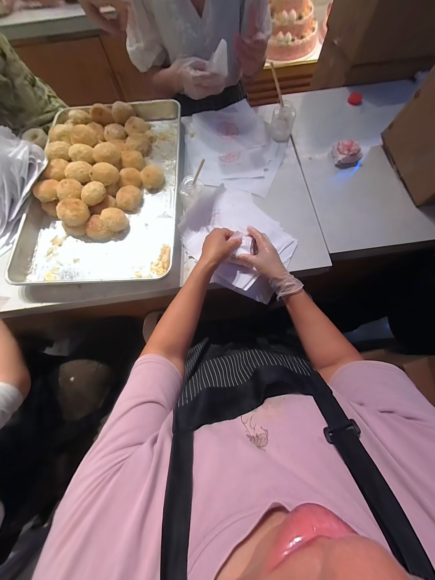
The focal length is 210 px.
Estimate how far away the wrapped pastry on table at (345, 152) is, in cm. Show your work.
Edges: (331, 154), (362, 154)
True size ≈ 8.9 cm
Size in pixels = 362 - 331 = 31 px
Distance = focal length · true size / size in pixels = 210 · 8.9 / 31 = 60.3 cm
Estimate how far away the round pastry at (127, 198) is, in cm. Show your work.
Edges: (129, 185), (129, 213)
True size ≈ 7.7 cm
Size in pixels = 213 - 185 = 28 px
Distance = focal length · true size / size in pixels = 210 · 7.7 / 28 = 57.8 cm
